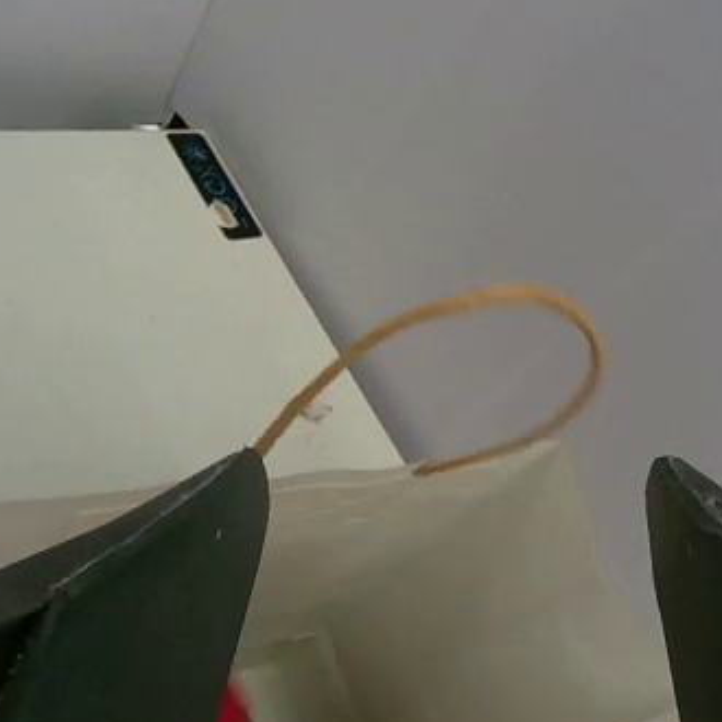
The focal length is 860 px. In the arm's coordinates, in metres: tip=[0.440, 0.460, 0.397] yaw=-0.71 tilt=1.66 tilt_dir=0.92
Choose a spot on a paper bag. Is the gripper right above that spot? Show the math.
Paper bag: pixel (438, 646)
Spot straight below the gripper: below the image
Gap right in the image ≈ 0.121 m
Gap up in the image ≈ 0.094 m
Image right, in the arm's axes = (cos(yaw), sin(yaw)) = (cos(-0.71), sin(-0.71)) = (0.758, -0.652)
Image up, in the arm's axes = (-sin(yaw), cos(yaw)) = (0.652, 0.758)
Move = gap right · image right + gap up · image up = 0.121 · (0.758, -0.652) + 0.094 · (0.652, 0.758) = (0.153, -0.008) m
New position = tip + move = (0.440, 0.460) + (0.153, -0.008) = (0.593, 0.452) m
Distance to move = √(0.153² + (-0.008)²) = 0.153 m
Lined up (within 0.02 m)? 0.153 ≥ 0.02, so no
